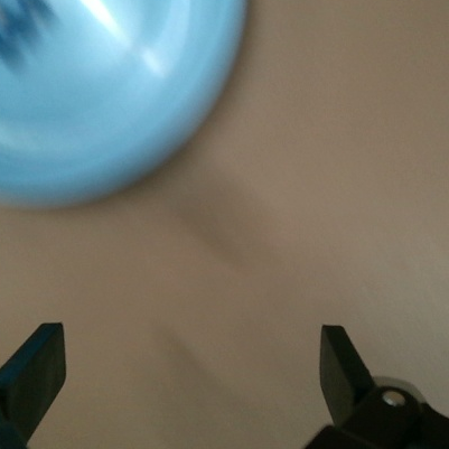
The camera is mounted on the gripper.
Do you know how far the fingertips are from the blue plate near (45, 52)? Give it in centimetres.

15.6 cm.

